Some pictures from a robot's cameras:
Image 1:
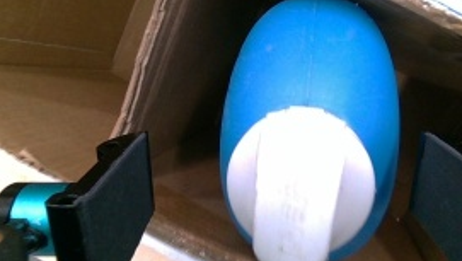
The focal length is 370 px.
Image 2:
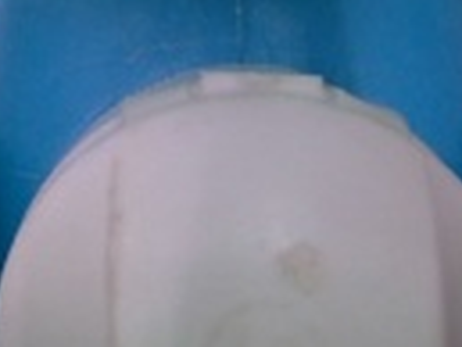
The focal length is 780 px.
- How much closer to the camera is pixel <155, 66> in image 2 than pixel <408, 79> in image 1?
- 17.5 cm
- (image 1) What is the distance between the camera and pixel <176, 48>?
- 13.6 cm
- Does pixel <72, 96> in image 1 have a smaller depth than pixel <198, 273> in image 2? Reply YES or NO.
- NO
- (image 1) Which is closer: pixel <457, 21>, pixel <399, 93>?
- pixel <457, 21>
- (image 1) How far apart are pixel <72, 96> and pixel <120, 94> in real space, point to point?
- 5.0 cm
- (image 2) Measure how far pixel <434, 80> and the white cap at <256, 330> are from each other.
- 3.7 cm
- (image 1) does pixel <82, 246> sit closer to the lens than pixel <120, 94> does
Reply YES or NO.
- YES
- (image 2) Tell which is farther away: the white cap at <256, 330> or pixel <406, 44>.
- pixel <406, 44>
